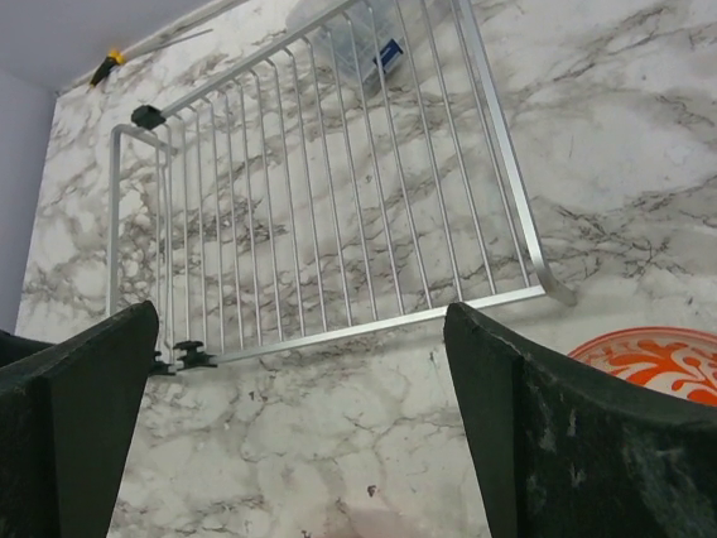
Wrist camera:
tcp to the patterned bowl at (x=664, y=359) along the approach axis, how far
a) 3.5 centimeters
b) 2.3 centimeters

a

In a straight line, how far is the dish rack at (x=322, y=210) from the fingertips?
a) 94.5 centimeters
b) 35.8 centimeters
c) 58.2 centimeters
d) 22.0 centimeters

b

What's the left-right separation from the fingertips to the patterned bowl at (x=664, y=359)?
a) right: 18.2 centimeters
b) left: 18.2 centimeters

a

